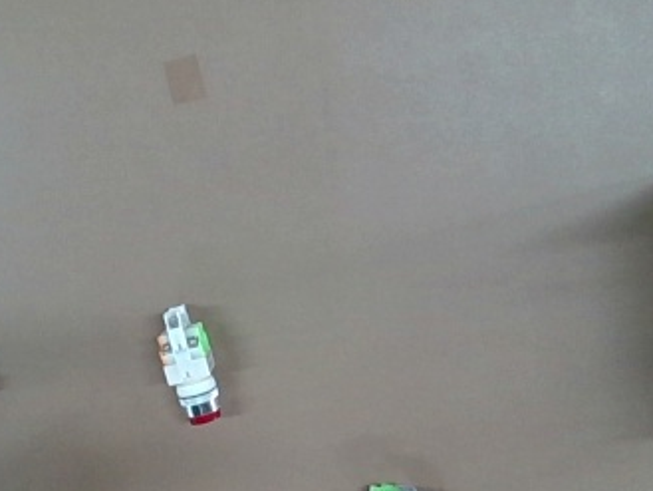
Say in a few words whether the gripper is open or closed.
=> Can't tell; no gripper is clearly visible.
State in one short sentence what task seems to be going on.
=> No action is clearly under way, but the camera may be looking over a surface for small parts to pick up.
What's the camera depth reading for the point at 650,406? (in millimetres)
=> ~572 mm
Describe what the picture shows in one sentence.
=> A plain brownish-grey surface holds a small white part with a red cap, a metallic ring and green and orange sides, with a tan rectangular patch near the top left and a partly visible green item at the bottom edge.
Estimate the distance from the camera to the point at 342,307. (in millimetres)
=> ~552 mm
what's the real distance the point at 650,406 to the red button seen at 189,368
(in millimetres)
=> ~336 mm
Depth estimate for the red button seen at 189,368, please. (in millimetres)
=> ~518 mm
